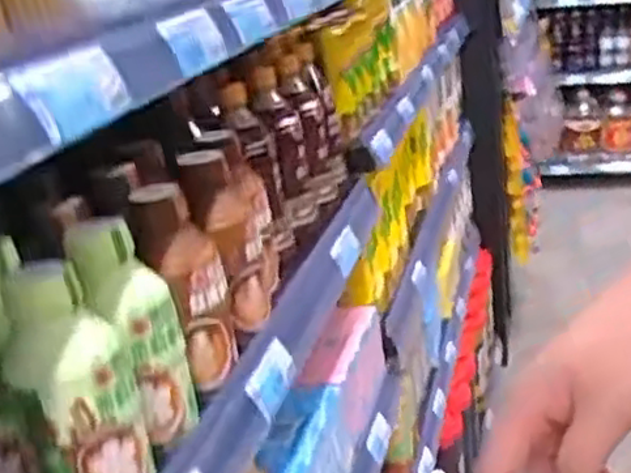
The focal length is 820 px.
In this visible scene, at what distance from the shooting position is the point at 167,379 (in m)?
0.548

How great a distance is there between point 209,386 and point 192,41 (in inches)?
9.64

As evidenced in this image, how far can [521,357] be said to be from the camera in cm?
228.8

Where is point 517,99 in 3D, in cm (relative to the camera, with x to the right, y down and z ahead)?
(58.2, -39.1, 233.8)

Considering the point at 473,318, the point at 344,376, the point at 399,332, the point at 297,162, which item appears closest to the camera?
the point at 297,162

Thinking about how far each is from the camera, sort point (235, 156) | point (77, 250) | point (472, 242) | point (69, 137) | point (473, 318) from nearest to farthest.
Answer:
point (69, 137), point (77, 250), point (235, 156), point (473, 318), point (472, 242)

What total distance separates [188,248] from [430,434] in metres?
0.952

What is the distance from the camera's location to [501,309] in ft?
7.517

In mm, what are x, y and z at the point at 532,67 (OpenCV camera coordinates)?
(618, -480, 2319)

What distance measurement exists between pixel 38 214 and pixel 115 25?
0.159m

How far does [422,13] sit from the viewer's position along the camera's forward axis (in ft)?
5.089

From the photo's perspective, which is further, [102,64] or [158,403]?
[158,403]

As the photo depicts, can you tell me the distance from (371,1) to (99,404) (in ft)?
2.998

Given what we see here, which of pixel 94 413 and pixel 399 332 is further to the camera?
pixel 399 332

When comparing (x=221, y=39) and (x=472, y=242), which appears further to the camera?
(x=472, y=242)

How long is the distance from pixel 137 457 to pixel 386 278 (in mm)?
766

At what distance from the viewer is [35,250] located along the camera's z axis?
0.595 metres

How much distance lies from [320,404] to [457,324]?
96.1 centimetres

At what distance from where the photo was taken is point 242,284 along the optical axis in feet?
2.224

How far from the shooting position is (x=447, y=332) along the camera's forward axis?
1.748m

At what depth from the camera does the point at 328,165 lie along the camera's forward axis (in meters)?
0.947

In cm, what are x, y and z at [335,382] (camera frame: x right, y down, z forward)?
(2.3, 17.0, 95.0)

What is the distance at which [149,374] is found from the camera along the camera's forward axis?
0.544 meters
